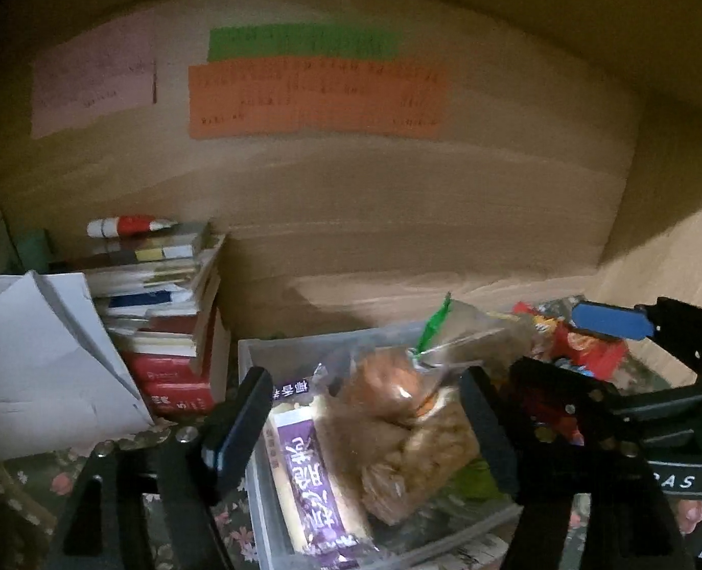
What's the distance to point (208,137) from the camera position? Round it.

roughly 0.21 m

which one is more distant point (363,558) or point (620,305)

point (620,305)

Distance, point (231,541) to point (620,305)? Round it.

roughly 0.52 m

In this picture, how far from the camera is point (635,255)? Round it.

roughly 0.30 m

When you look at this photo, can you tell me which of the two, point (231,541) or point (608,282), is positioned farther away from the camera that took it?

point (608,282)

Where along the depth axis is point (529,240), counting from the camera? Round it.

roughly 0.33 m

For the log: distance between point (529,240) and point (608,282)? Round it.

roughly 0.18 m

